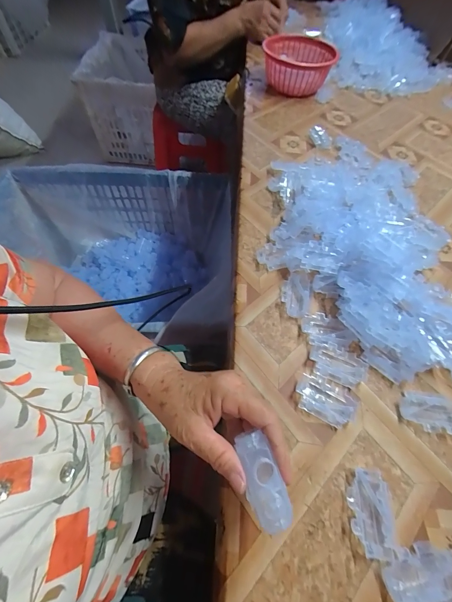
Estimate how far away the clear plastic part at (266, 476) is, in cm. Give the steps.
Edges: (243, 432), (282, 532)
Actual span ~ 8.5 cm
Span in the image = sqrt((282 - 243)**2 + (532 - 432)**2) = 107 px
Focal length ~ 270 px
Distance from the camera = focal length * actual span / span in the image = 270 * 8.5 / 107 = 21.4 cm
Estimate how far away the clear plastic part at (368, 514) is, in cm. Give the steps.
Edges: (363, 468), (379, 560)
Actual span ~ 9.1 cm
Span in the image = sqrt((379 - 363)**2 + (560 - 468)**2) = 93 px
Distance from the camera = focal length * actual span / span in the image = 270 * 9.1 / 93 = 26.4 cm
